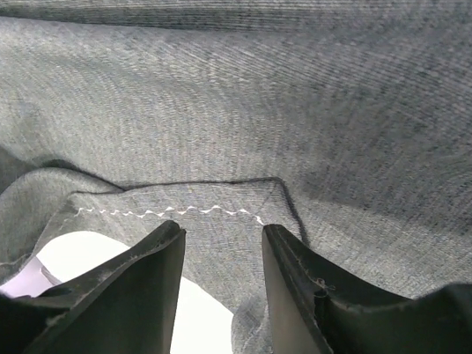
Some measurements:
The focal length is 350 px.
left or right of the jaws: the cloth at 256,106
To bring the tool in line with the cloth at 256,106, nudge it right.

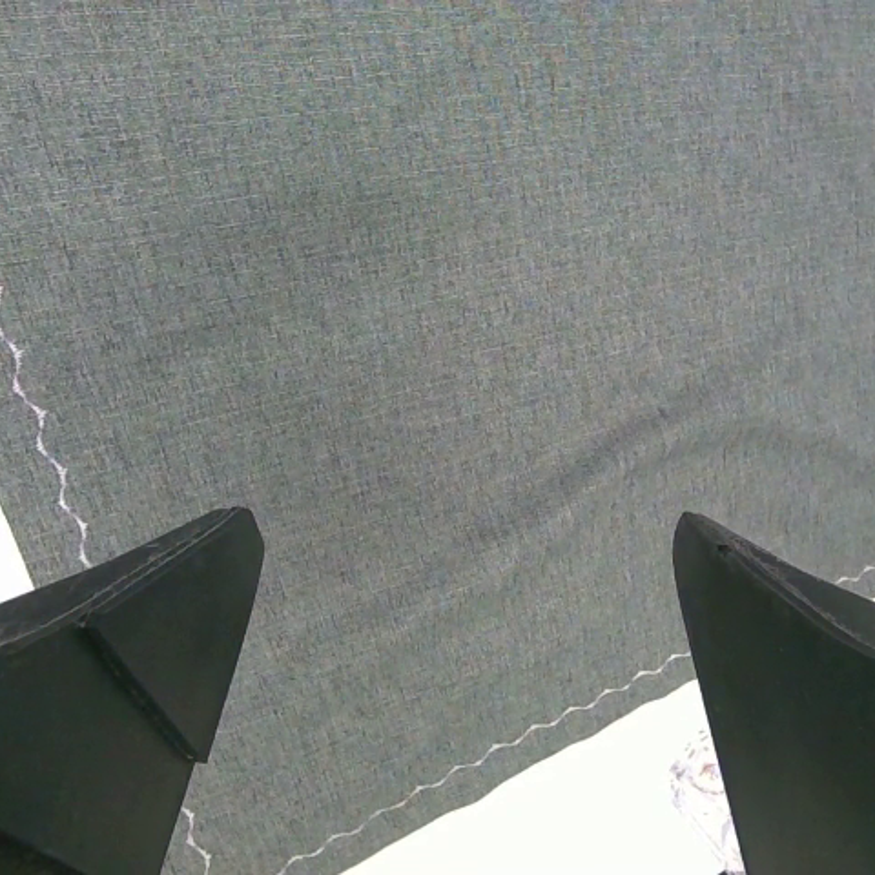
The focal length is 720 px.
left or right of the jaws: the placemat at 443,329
To bring the tool in line with the placemat at 443,329, nudge it left.

